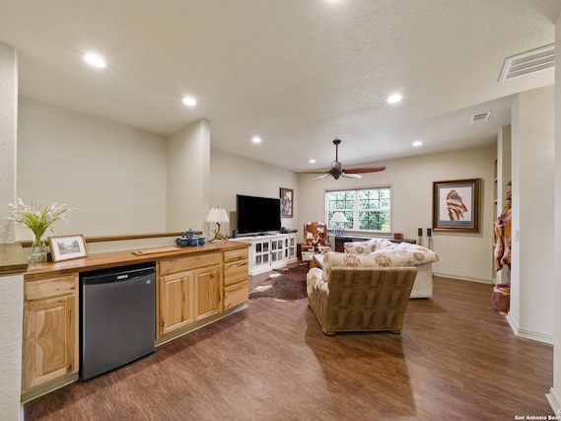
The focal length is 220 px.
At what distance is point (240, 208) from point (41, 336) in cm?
352

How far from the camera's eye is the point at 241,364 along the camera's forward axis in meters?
2.03

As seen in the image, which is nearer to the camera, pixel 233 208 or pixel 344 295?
pixel 344 295

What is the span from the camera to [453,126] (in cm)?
344

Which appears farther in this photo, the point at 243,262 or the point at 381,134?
the point at 381,134

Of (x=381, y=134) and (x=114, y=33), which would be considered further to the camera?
(x=381, y=134)

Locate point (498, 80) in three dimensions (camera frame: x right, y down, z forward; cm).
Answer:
(223, -133, 222)

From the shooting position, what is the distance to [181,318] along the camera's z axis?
245 cm

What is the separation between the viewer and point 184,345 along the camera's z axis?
2.35m

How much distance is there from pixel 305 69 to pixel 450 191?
14.6 ft

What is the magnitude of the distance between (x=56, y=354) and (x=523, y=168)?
4.70 meters

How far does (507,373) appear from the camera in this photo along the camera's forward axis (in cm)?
186

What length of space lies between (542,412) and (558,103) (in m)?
2.13

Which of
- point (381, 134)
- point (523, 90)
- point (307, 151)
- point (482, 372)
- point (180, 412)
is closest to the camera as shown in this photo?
point (180, 412)

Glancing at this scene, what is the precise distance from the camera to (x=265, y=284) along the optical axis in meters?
4.22

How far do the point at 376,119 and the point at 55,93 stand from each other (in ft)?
13.2

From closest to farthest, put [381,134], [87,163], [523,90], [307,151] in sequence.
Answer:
[523,90] < [87,163] < [381,134] < [307,151]

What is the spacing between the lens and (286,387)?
68.8 inches

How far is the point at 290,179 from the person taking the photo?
22.3ft

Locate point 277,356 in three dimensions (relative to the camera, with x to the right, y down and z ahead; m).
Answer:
(-0.03, 1.41, 2.13)

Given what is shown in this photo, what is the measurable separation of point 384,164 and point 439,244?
2241mm

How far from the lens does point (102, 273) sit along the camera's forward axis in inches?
76.4

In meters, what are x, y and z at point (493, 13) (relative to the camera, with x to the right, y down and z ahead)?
(1.46, -1.35, 1.49)
